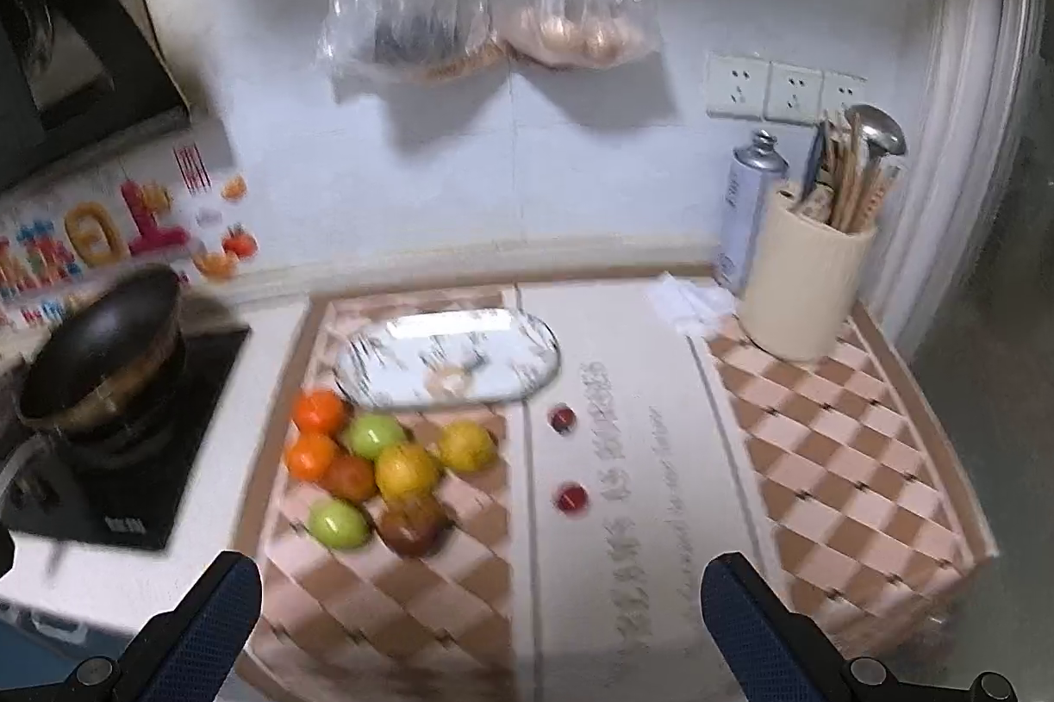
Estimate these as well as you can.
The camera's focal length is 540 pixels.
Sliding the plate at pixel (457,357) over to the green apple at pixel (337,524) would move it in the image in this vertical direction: down.
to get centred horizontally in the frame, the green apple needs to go right.
